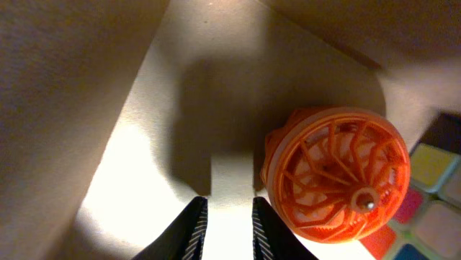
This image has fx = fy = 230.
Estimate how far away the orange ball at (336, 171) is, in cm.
8.5
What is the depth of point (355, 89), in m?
0.096
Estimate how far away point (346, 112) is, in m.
0.080
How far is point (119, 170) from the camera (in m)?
0.100
